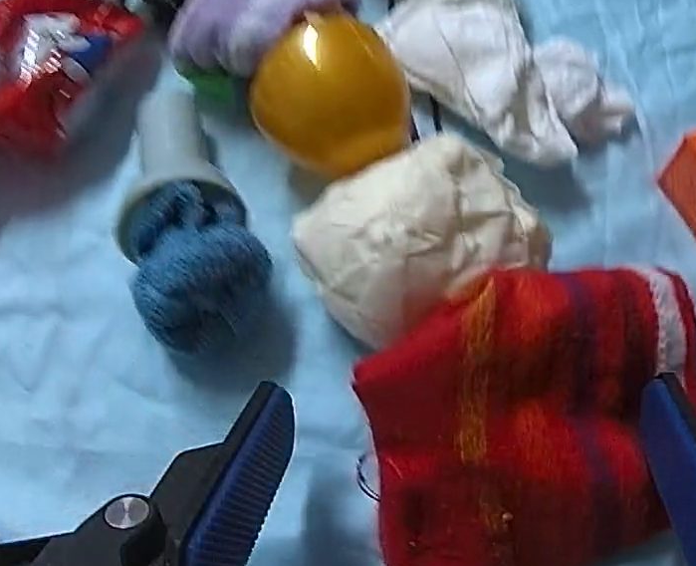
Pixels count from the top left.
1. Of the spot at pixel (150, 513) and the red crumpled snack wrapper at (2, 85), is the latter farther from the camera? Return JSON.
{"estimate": true}
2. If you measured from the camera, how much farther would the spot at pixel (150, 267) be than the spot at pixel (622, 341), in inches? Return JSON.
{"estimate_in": 1.1}
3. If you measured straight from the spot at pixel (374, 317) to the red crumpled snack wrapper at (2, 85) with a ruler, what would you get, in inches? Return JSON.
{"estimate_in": 5.2}
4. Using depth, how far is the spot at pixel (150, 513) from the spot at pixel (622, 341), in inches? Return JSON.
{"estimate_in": 3.4}
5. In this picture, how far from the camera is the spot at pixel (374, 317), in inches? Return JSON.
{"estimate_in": 5.0}
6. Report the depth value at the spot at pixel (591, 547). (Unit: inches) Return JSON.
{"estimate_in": 4.5}
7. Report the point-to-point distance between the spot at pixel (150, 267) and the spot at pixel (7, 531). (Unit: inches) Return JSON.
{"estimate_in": 3.1}
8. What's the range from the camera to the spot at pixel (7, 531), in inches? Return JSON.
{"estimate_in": 5.0}
